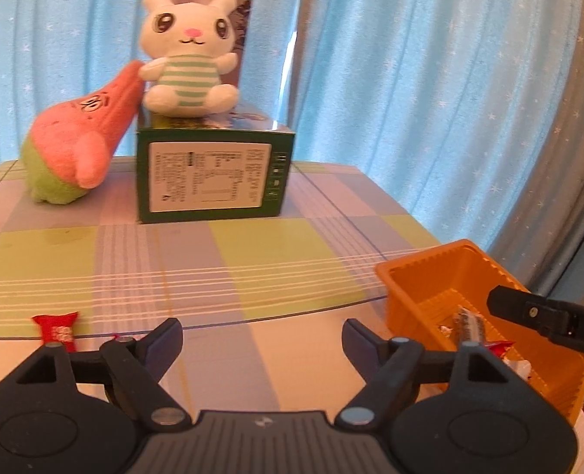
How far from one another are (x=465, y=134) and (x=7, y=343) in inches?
40.04

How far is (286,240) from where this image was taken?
0.425 m

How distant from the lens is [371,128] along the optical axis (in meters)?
0.734

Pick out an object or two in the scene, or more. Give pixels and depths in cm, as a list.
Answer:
- green carton (212,174): 38.9 cm
- white plush rabbit (189,54): 32.4 cm
- checked tablecloth (271,240): 41.7 cm
- red-wrapped candy (56,328): 20.6 cm

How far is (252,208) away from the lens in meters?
0.442

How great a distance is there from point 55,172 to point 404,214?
0.573 metres

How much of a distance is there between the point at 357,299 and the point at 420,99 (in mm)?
592

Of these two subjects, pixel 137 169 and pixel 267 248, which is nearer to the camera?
pixel 137 169

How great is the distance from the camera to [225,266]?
0.355 m

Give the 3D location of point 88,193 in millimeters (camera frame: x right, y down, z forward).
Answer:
(-299, -66, 409)

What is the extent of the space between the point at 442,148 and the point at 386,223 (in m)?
0.417

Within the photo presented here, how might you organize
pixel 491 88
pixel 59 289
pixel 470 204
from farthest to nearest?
pixel 470 204, pixel 491 88, pixel 59 289

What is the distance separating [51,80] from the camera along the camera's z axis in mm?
517

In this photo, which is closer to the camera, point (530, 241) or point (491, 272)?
point (491, 272)

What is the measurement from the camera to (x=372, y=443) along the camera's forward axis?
51mm

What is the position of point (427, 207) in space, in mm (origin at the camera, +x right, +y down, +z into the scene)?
(407, -89, 912)

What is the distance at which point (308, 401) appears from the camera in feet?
0.796

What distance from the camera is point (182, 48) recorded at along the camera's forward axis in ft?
1.046
